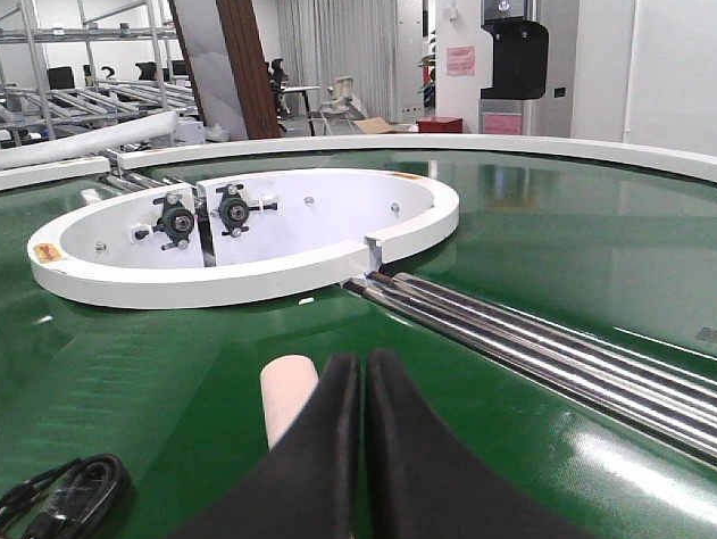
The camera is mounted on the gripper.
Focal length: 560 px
> camera to point (590, 170) distance pls
Report lengths in centimeters. Number only.
119.7
> Does point (271, 300) sit beyond the 35 cm mark from the camera? (Y/N)
Y
> please estimate depth for point (153, 478)
Report lengths in centimeters. Number only.
38.0
> Find the depth of point (39, 380). Report lengths in centimeters. Number only.
50.2
> depth of point (196, 55)
Report lengths in centimeters. Number only.
219.9
> How much extra depth does point (365, 240) have over point (180, 361)? Report lengths in centimeters. Number only.
18.8
> Determine the distance from point (590, 170) to point (39, 380). Report lengths in centimeters. Number only.
108.7
> How far does point (271, 300) sit from point (153, 478)? Report lengths in centimeters. Number only.
27.7
